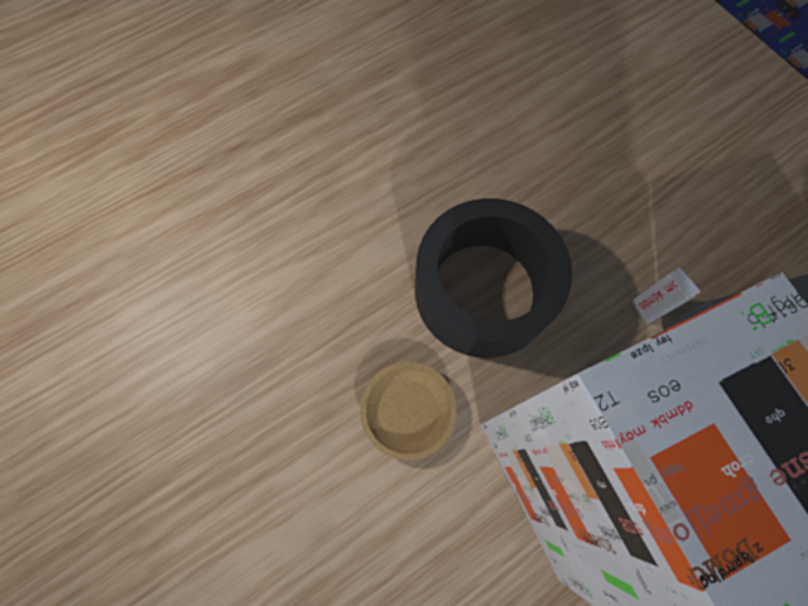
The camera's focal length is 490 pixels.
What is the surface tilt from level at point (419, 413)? Approx. 0°
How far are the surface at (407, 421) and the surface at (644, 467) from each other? Approx. 21 cm
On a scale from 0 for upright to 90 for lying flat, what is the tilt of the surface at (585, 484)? Approx. 0°
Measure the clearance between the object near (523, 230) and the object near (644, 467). Approx. 3 cm
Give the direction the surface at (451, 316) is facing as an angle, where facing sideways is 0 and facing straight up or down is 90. Approx. 89°
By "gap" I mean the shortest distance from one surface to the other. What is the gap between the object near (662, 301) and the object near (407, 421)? Approx. 15 cm
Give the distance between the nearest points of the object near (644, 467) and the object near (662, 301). Approx. 7 cm
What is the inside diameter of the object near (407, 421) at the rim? Approx. 6 cm
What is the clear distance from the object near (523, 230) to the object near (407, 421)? Approx. 2 cm
